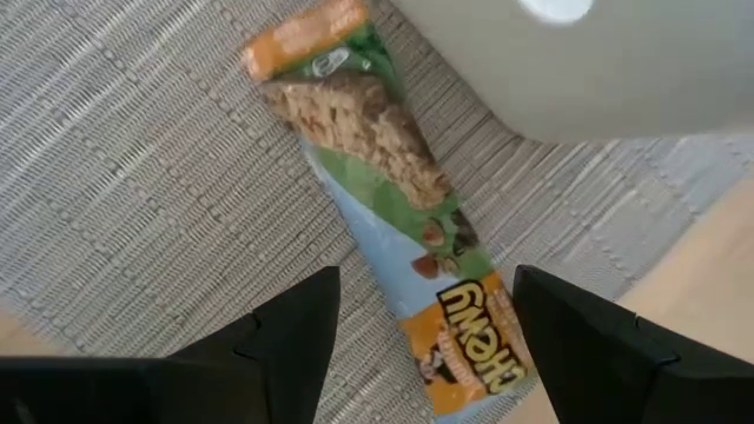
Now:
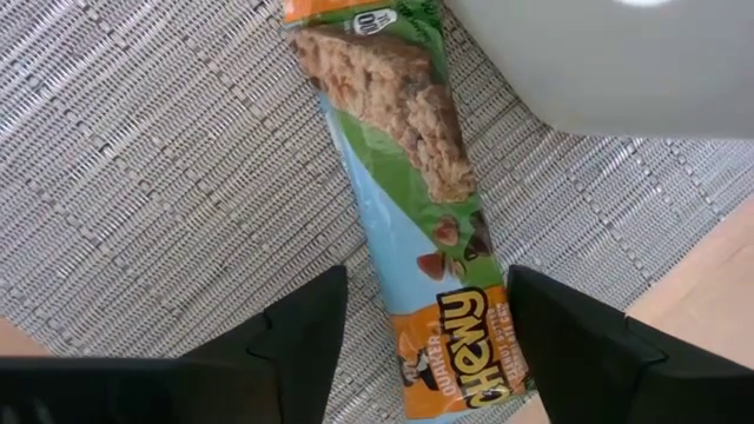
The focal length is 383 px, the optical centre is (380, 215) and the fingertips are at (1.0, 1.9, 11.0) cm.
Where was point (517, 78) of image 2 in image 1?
[486, 93]
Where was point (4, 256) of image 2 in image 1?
[26, 270]
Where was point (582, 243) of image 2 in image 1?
[562, 245]
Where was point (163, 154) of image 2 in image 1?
[168, 174]
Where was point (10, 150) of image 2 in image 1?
[34, 174]
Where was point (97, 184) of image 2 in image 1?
[110, 202]
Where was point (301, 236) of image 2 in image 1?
[294, 245]
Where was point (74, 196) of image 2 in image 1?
[89, 213]
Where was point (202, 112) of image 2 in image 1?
[203, 135]
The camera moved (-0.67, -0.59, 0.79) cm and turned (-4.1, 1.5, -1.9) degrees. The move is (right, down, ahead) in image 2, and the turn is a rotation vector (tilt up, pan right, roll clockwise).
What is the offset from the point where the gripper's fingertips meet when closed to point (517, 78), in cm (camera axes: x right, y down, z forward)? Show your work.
Match in image 1: (486, 93)
Lens distortion: small
With the camera's turn undone = (486, 93) rotated by (4.1, -1.5, 1.9) degrees = (482, 67)
Disparity in x = 482 - 517 = -35 px
Pixels from centre = 482 - 380 = 102 px
Depth = (focal length × move right - pixels from centre × move ahead) / disparity = (383 × (-0.67) - 102 × 0.79) / (-35) = (-256.61 - 80.58) / (-35) = -337.19 / (-35) = 9.6 cm
Right of the camera = (x - centre x) × depth / focal length = (517 - 380) × 9.6 / 383 = 3.4 cm
Down from the camera = (y - centre y) × depth / focal length = (78 - 215) × 9.6 / 383 = -3.4 cm
From the fingertips = (right, down, depth) - fingertips = (3.4, -3.4, 9.6) - (1.0, 1.9, 11.0) = (2.4, -5.3, -1.4) cm
Between the fingers? no
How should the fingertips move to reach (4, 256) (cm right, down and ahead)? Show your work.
Match in image 1: (26, 270)
Lens distortion: small
With the camera's turn undone = (26, 270) rotated by (4.1, -1.5, 1.9) degrees = (8, 231)
Disparity in y = 231 - 256 = -25 px
Pixels from centre = 231 - 215 = 16 px
Depth = (focal length × move down - pixels from centre × move ahead) / disparity = (383 × (-0.59) - 16 × 0.79) / (-25) = (-225.97 - 12.64) / (-25) = -238.61 / (-25) = 9.5 cm
Right of the camera = (x - centre x) × depth / focal length = (4 - 380) × 9.5 / 383 = -9.3 cm
Down from the camera = (y - centre y) × depth / focal length = (256 - 215) × 9.5 / 383 = 1.0 cm
From the fingertips = (right, down, depth) - fingertips = (-9.3, 1.0, 9.5) - (1.0, 1.9, 11.0) = (-10.3, -0.9, -1.5) cm
Between the fingers? no
